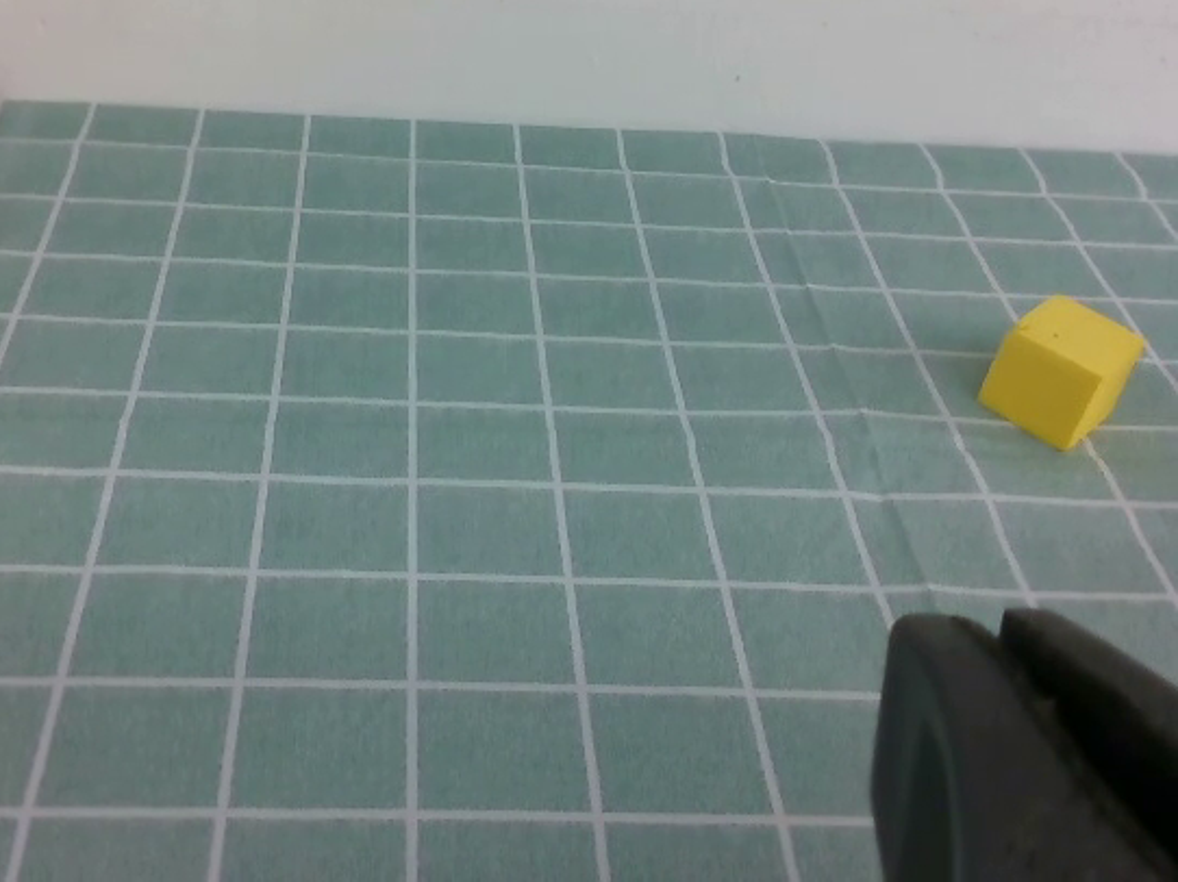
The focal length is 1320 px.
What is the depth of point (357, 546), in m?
0.409
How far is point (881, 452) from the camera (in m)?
0.466
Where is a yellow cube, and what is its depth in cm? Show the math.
Pixel: (1063, 361)
Edges: (1030, 431), (1090, 310)
Size in pixels = √((1090 - 1030)² + (431 - 310)²) = 135 px
Physical size ≈ 4.8 cm
Distance = focal length · physical size / size in pixels = 1320 · 4.8 / 135 = 46.9 cm
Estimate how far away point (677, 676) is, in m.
0.381
